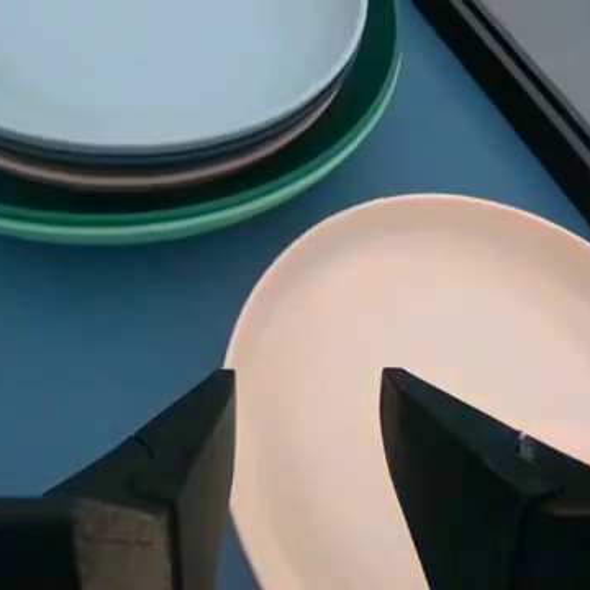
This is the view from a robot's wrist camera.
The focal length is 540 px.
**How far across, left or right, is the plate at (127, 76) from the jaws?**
left: 62 mm

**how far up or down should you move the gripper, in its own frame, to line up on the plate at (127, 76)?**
up: 65 mm

